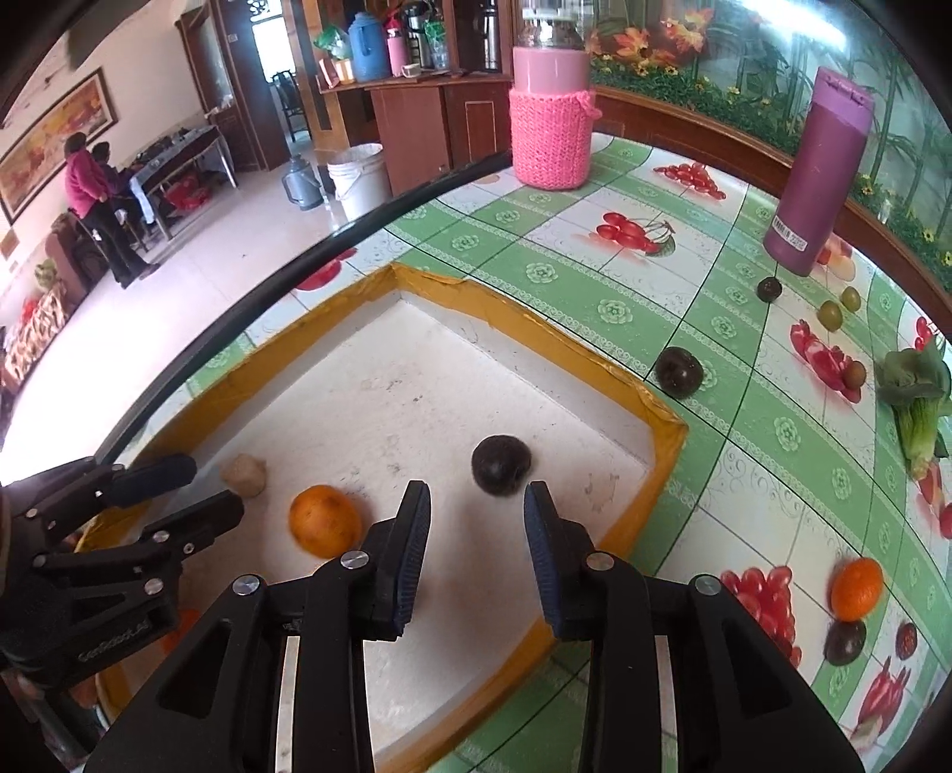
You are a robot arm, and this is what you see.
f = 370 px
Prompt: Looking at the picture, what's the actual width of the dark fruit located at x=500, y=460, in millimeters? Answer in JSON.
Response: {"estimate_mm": 23}

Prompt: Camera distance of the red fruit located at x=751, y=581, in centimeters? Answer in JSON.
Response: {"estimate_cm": 12.0}

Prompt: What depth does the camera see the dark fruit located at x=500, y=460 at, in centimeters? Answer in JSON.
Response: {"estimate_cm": 14.7}

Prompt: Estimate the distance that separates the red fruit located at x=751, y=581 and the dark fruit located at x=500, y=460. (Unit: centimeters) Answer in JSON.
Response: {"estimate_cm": 13.9}

